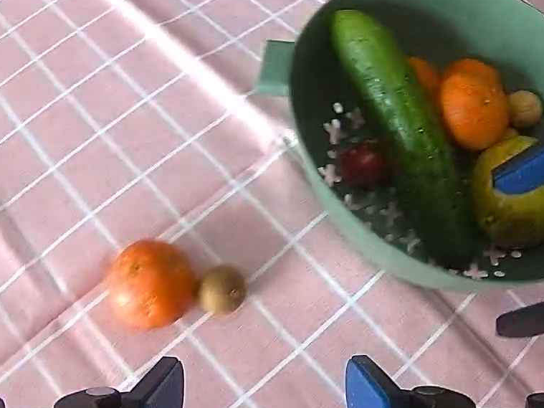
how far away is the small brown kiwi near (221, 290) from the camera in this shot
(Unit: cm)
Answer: 26.8 centimetres
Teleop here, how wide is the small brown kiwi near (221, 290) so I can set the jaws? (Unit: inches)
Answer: 1.0 inches
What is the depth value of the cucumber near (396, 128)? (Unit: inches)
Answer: 10.6 inches
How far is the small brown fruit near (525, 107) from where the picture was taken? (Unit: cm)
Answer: 30.0 centimetres
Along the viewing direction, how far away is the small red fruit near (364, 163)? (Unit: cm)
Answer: 29.8 centimetres
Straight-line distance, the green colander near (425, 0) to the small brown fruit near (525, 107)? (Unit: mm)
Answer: 91 millimetres
